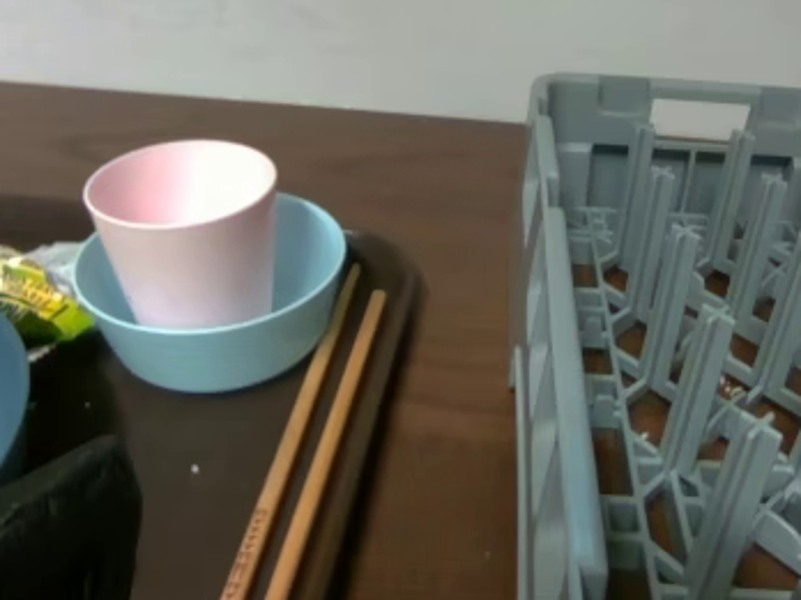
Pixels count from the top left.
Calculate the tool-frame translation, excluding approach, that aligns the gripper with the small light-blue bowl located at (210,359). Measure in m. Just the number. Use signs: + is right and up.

(-0.119, -0.109)

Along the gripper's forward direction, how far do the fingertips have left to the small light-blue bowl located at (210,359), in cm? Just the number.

18.7

